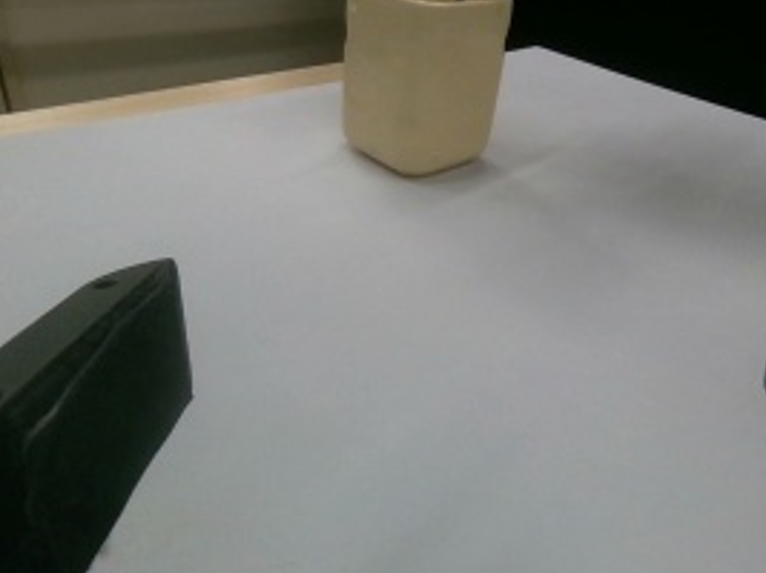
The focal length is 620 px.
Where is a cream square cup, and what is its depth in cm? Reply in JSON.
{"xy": [426, 35], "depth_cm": 34.8}
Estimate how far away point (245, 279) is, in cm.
29.2
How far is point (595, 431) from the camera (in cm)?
23.5
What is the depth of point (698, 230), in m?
0.383
